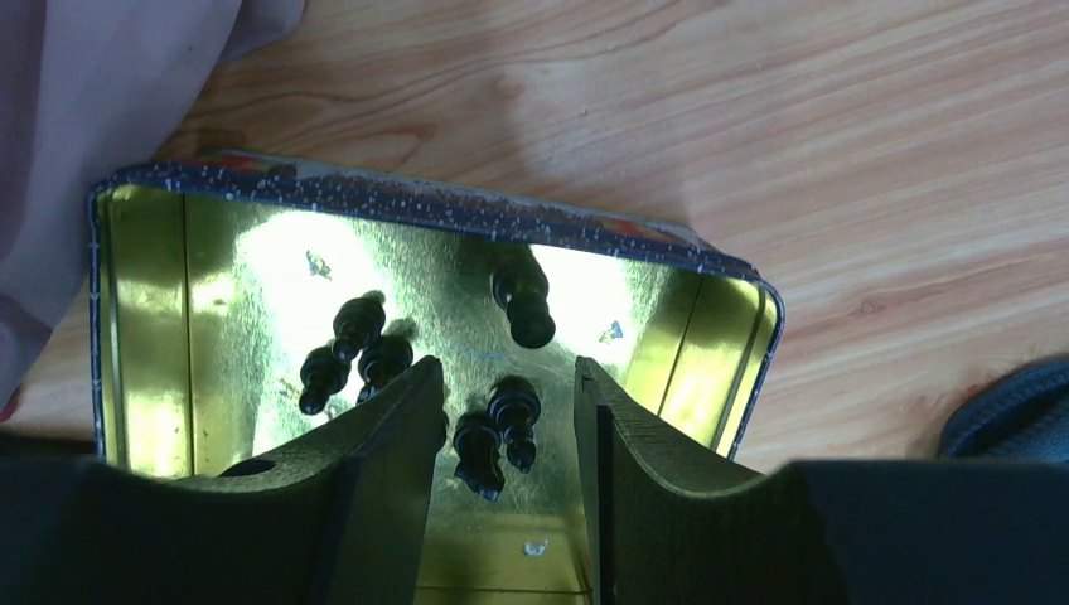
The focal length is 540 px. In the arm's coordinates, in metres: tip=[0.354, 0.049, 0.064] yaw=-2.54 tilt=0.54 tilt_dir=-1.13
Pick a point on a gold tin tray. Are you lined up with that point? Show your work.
Gold tin tray: at (246, 238)
Going straight down, the gripper lands at: (500, 316)
Offset right in the picture ≈ -0.079 m
Offset up in the picture ≈ 0.030 m
Picture right, in the arm's axes = (cos(yaw), sin(yaw)) = (cos(-2.54), sin(-2.54)) = (-0.824, -0.566)
Picture up, in the arm's axes = (-sin(yaw), cos(yaw)) = (0.566, -0.824)
Move = offset right × picture right + offset up × picture up = -0.079 × (-0.824, -0.566) + 0.030 × (0.566, -0.824) = (0.082, 0.020) m
Target = tip + move = (0.354, 0.049) + (0.082, 0.020) = (0.436, 0.069) m
Length of the move = √(0.082² + 0.020²) = 0.084 m
Lined up (within 0.02 m)? 0.084 ≥ 0.02, so no
